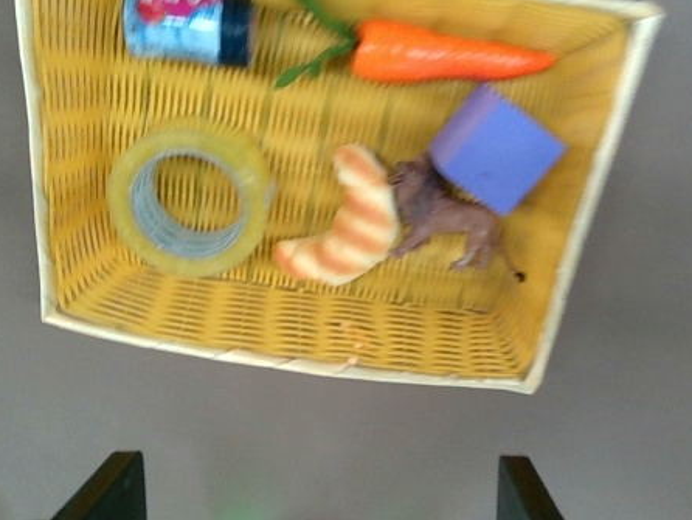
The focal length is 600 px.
[request] What is the current distance between the fingertips and the tape in m?
[reply] Roughly 0.315 m.
[request] What is the current distance between the fingertips and the yellow basket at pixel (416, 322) in m?
[reply] Roughly 0.339 m.
[request] What is the current distance between the fingertips and the orange carrot at pixel (391, 50) in m?
[reply] Roughly 0.304 m.
